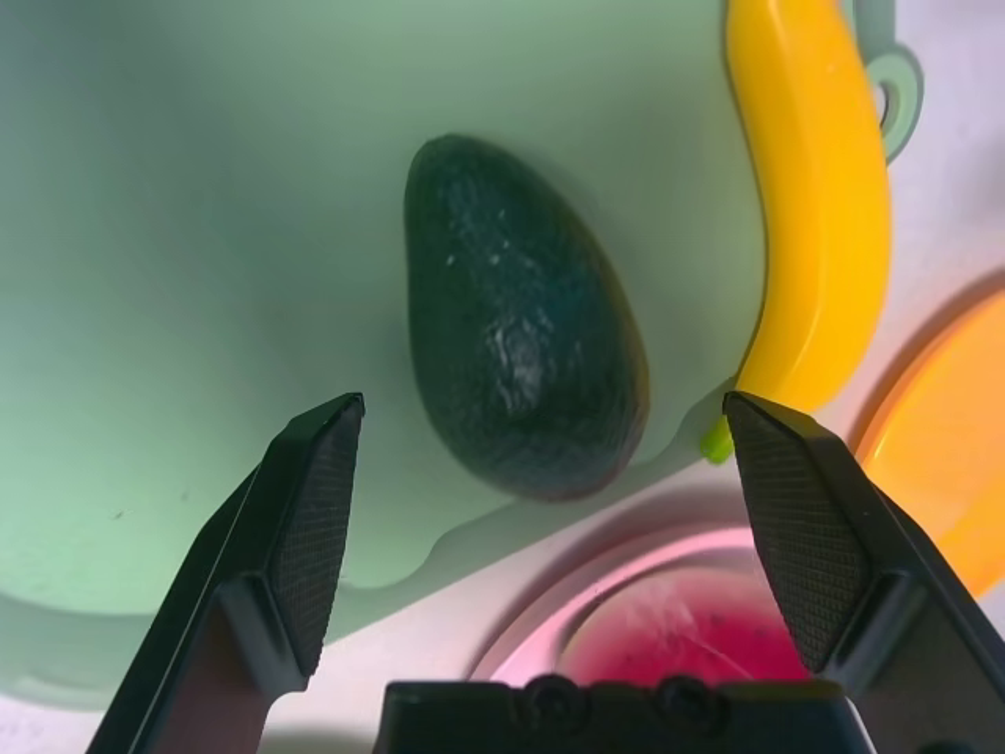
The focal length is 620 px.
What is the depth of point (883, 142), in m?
0.18
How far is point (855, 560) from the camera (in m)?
0.08
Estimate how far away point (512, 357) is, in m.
0.14
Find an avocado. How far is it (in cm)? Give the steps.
Location: (518, 379)
Opposite edges: (452, 133), (573, 497)
Apparent size = sqrt((573 - 452)^2 + (497 - 133)^2) = 384 px
Actual size ≈ 9.6 cm
Depth = focal length * actual size / apparent size = 620 * 9.6 / 384 = 15.5 cm
